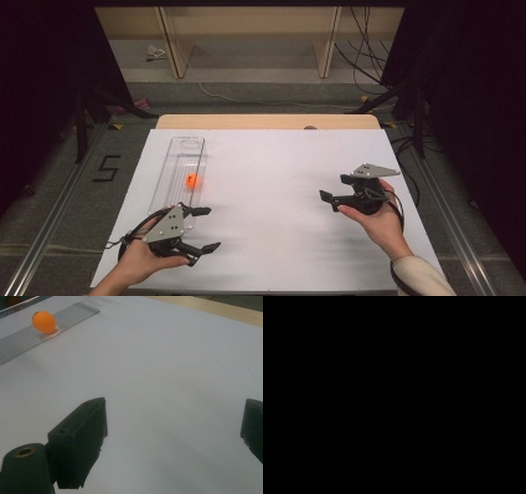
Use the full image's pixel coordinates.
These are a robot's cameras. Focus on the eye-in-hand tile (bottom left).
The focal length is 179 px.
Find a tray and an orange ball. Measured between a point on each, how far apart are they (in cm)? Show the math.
Tray: at (66, 318), depth ≈ 40.2 cm
Orange ball: at (44, 322), depth ≈ 34.2 cm
Difference in the image plane ≈ 3.4 cm
Depth difference = 40.2 − 34.2 = 6.0 cm
Distance = √(difference in the image plane² + depth difference²) = √(3.4² + 6.0²) = 6.9 cm
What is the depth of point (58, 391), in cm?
26.1
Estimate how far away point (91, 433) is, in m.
0.076
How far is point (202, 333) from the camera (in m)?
0.322
